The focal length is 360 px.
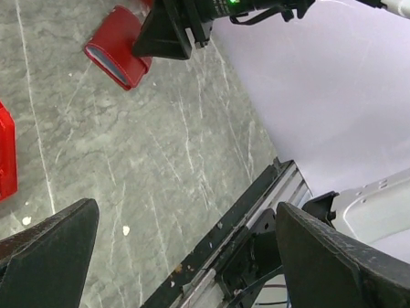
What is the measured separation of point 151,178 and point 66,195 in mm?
119

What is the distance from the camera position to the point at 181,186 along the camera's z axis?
46.8 centimetres

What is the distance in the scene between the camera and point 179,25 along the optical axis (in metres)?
0.386

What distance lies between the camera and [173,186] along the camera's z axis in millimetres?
456

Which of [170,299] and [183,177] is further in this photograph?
[183,177]

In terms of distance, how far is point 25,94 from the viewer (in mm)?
341

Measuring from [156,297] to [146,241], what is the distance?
6.6 cm

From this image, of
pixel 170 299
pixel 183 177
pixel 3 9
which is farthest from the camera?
pixel 183 177

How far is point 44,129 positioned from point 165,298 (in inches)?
9.09

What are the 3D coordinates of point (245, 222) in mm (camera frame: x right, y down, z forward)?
(62, 107, 560)

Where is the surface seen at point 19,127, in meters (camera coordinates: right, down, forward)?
(-0.172, -0.025, 0.324)

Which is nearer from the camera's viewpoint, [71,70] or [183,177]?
[71,70]

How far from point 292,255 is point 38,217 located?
257 millimetres

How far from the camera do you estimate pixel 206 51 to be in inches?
25.54

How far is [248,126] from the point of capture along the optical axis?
67.5 cm

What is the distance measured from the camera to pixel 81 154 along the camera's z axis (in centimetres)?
36.6

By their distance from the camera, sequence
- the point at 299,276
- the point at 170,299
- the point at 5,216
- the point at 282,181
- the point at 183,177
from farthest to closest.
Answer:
the point at 282,181, the point at 183,177, the point at 170,299, the point at 5,216, the point at 299,276

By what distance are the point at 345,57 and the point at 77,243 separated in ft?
2.114

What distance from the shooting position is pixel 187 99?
0.550 metres

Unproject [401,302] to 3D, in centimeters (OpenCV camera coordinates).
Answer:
(3.3, 2.5, 6.1)

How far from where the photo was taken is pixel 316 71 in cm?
68.7

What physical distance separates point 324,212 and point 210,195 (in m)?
0.155
